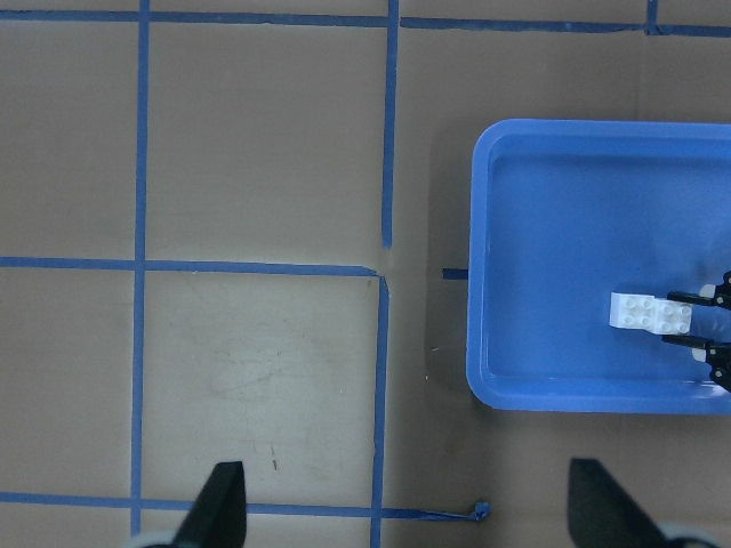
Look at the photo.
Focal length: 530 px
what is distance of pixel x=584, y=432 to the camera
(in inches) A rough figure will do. 21 inches
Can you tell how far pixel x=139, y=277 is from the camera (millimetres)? 517 millimetres
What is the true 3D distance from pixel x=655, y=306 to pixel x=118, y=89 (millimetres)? 533 millimetres
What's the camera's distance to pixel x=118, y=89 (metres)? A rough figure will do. 0.50 metres
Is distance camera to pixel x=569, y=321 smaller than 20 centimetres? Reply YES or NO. NO
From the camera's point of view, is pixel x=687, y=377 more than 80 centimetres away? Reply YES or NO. NO
